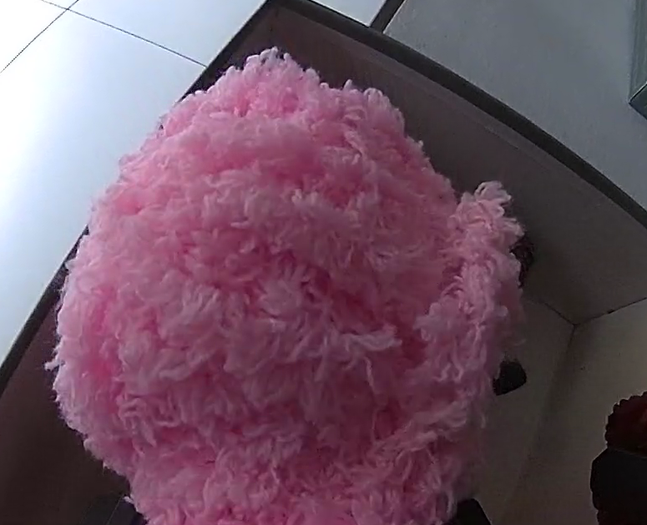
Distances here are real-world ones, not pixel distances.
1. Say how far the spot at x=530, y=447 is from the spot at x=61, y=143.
~33.3 inches.
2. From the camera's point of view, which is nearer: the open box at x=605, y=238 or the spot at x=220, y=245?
The spot at x=220, y=245.
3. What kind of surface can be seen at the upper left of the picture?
It is a pale, shiny surface with thin dark lines, like floor tiles.
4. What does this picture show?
A big, fluffy pink bundle that looks like fuzzy yarn sits in an open box, with a pale tiled surface to the upper left.
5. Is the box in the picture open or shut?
Open
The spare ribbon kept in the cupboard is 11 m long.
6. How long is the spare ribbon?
11 m
